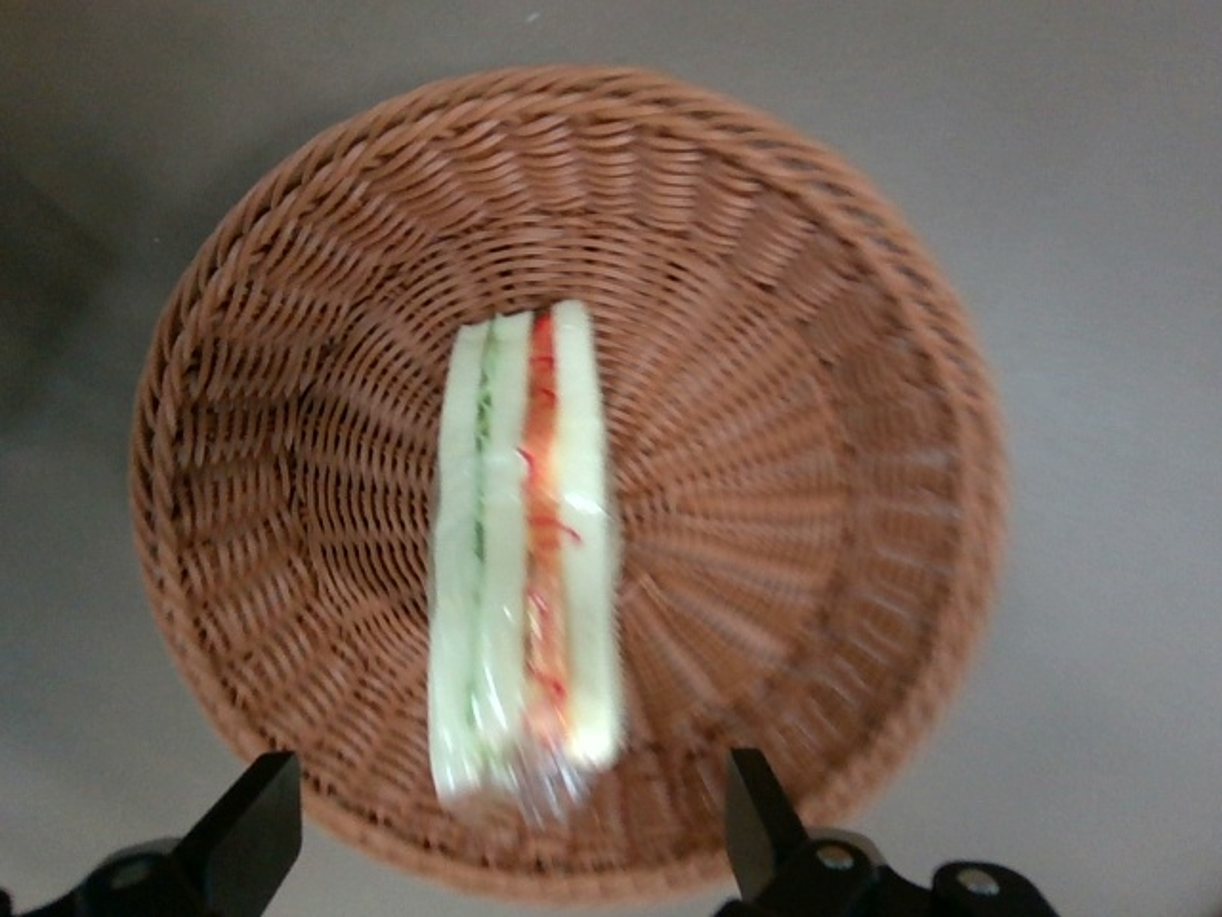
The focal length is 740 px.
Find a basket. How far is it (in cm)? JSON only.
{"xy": [802, 383], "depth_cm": 27.5}
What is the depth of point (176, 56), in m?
0.270
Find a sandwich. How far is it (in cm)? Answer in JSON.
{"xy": [526, 572], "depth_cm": 20.4}
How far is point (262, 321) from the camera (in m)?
0.251
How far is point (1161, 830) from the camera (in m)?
0.336
